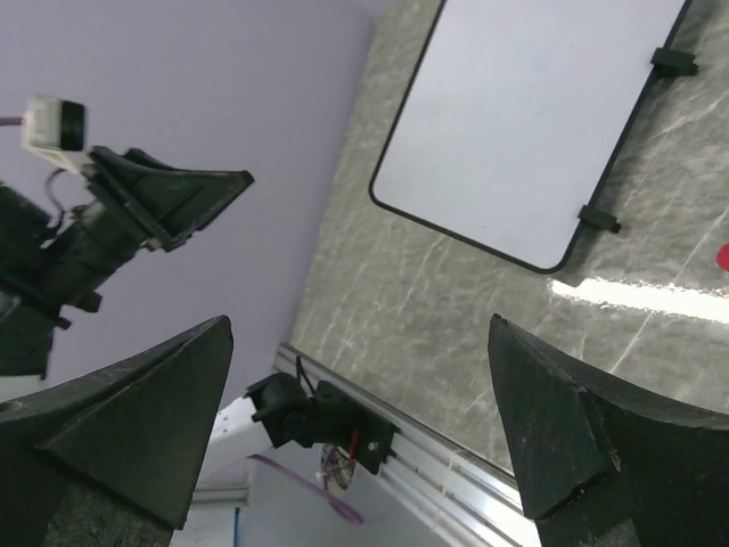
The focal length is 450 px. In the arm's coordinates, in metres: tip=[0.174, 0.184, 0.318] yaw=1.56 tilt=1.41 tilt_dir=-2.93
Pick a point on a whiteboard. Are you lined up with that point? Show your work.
Whiteboard: pixel (525, 94)
Going straight down, the gripper lands at: (724, 403)
Gap right in the picture: about -0.053 m
Gap up in the picture: about 0.277 m
Picture right, in the arm's axes = (cos(yaw), sin(yaw)) = (cos(1.56), sin(1.56)) = (0.011, 1.000)
Picture up, in the arm's axes = (-sin(yaw), cos(yaw)) = (-1.000, 0.011)
Move = gap right * picture right + gap up * picture up = -0.053 * (0.011, 1.000) + 0.277 * (-1.000, 0.011) = (-0.278, -0.050) m
Target = tip + move = (0.174, 0.184) + (-0.278, -0.050) = (-0.104, 0.134) m
Distance to move = sqrt((-0.278)^2 + (-0.050)^2) = 0.282 m
Lined up (within 0.02 m)? 0.282 >= 0.02, so no
